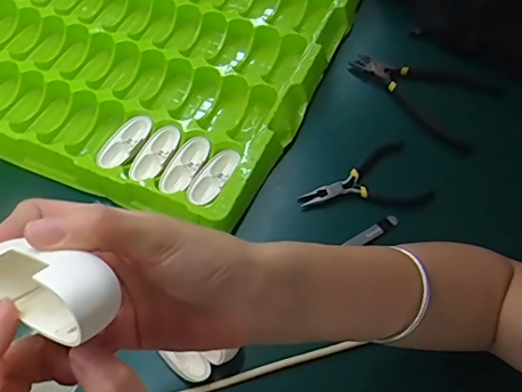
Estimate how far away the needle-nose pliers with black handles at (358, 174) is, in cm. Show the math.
Edges: (300, 208), (404, 143)
Real size parallel to the image plane ≈ 10.9 cm
Size in the image = √((404 - 300)² + (208 - 143)²) = 123 px
Focal length ≈ 530 px
Distance from the camera = focal length · real size / size in the image = 530 · 10.9 / 123 = 47.0 cm
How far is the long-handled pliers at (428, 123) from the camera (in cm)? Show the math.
Edges: (349, 63), (502, 95)
Real size parallel to the image plane ≈ 16.0 cm
Size in the image = √((502 - 349)² + (95 - 63)²) = 156 px
Distance from the camera = focal length · real size / size in the image = 530 · 16.0 / 156 = 54.4 cm
